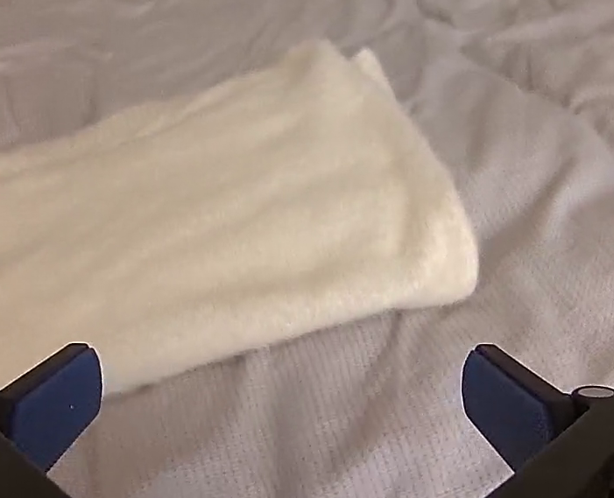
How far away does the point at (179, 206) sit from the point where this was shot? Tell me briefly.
The point at (179, 206) sits about 35.1 centimetres away.
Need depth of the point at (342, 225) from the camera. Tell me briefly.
I'd estimate 31.2 centimetres.
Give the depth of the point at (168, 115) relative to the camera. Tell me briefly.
Roughly 44.5 centimetres.
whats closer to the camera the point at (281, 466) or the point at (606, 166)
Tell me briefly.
It looks like the point at (281, 466) is nearer.
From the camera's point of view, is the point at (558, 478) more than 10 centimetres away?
No
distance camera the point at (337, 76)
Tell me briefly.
Around 42.2 centimetres.
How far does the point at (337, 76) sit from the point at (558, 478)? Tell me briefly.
Roughly 37.7 centimetres in a straight line.
